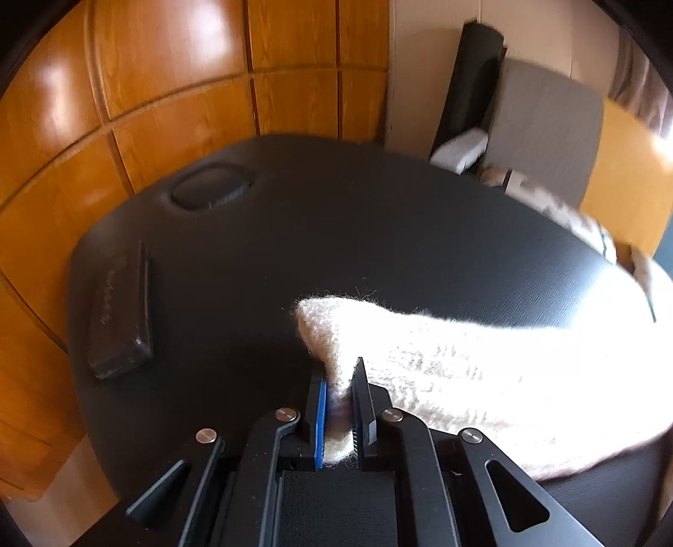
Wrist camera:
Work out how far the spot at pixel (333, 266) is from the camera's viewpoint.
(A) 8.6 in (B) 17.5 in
A
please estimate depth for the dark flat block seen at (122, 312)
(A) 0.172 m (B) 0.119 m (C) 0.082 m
A
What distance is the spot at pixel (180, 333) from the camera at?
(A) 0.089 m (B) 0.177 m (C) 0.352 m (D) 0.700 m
B
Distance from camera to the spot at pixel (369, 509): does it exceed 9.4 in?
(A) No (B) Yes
A
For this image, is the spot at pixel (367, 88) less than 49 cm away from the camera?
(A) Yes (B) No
B
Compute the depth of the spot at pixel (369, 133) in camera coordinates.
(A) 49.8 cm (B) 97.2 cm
B
